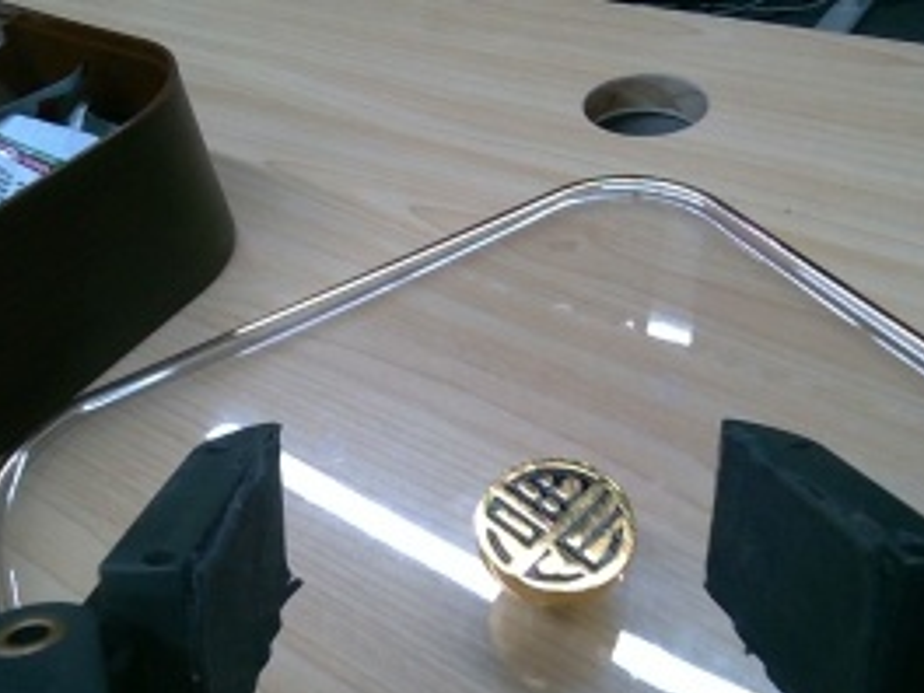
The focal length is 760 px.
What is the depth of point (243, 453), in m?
0.09
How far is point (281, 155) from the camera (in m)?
0.32
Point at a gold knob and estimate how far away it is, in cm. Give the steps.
Location: (558, 526)
Opposite edges: (477, 532), (635, 532)
Apparent span = 635 − 477 = 158 px
Real span ≈ 3.2 cm
Depth = focal length × real span / apparent span = 760 × 3.2 / 158 = 15.4 cm
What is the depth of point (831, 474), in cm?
8.5
